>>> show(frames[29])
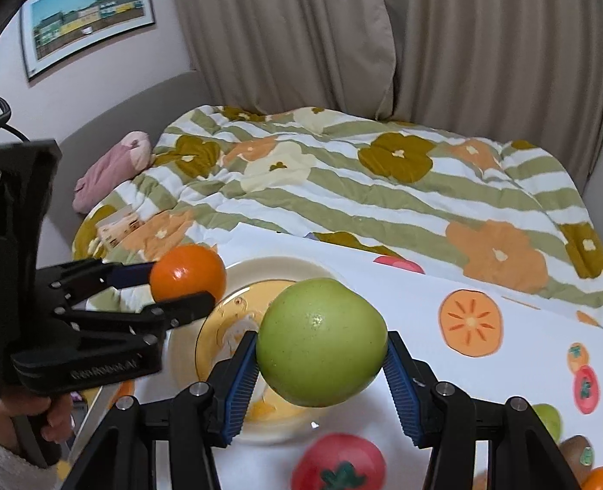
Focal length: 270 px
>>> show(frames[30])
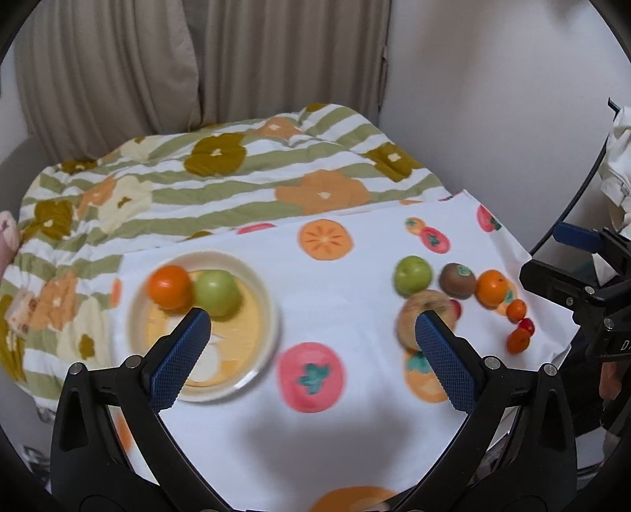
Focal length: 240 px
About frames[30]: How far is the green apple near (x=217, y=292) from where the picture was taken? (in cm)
24.9cm
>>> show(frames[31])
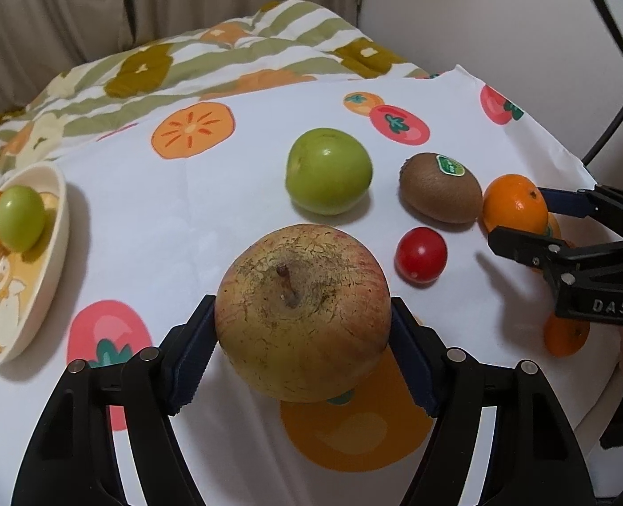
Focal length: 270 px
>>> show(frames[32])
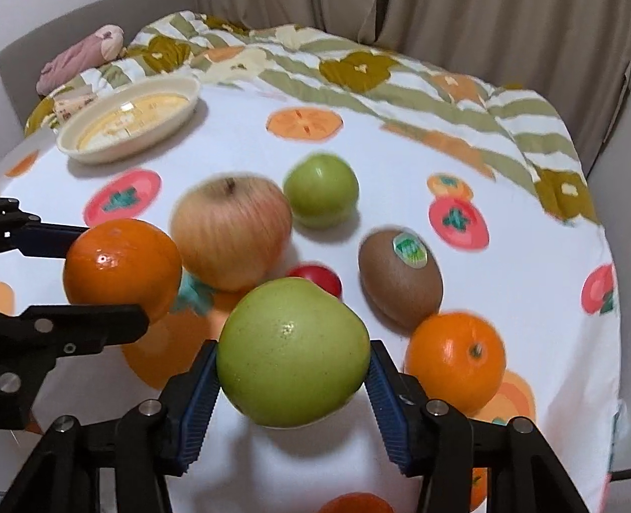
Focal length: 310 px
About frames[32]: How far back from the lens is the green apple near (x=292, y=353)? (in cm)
8.9cm
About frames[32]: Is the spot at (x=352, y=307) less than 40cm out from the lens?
yep
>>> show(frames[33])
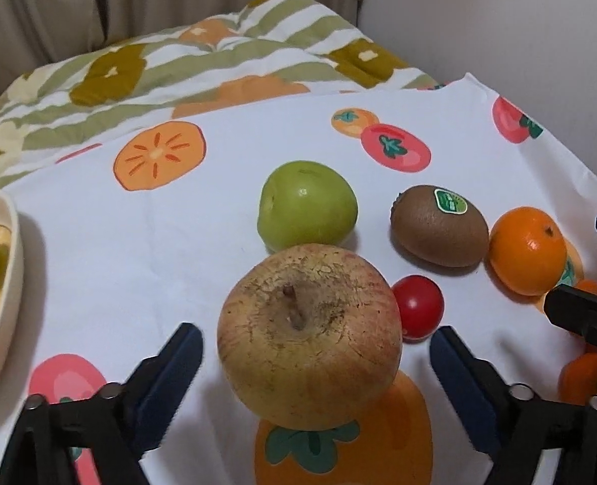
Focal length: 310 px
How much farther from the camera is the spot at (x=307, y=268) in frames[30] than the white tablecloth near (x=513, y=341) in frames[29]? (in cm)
13.3cm
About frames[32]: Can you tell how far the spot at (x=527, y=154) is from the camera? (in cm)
67.9cm
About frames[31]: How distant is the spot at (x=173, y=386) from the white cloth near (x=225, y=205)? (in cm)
13.2cm
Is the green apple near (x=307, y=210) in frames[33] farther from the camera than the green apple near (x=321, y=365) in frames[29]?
yep
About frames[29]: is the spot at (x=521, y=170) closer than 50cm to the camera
nope
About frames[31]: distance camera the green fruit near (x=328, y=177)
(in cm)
14.5cm
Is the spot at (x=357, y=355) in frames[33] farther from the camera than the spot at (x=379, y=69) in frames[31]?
nope
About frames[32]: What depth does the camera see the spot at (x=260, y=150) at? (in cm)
28.4cm
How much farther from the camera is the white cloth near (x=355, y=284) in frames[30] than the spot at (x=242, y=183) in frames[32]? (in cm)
15.6cm
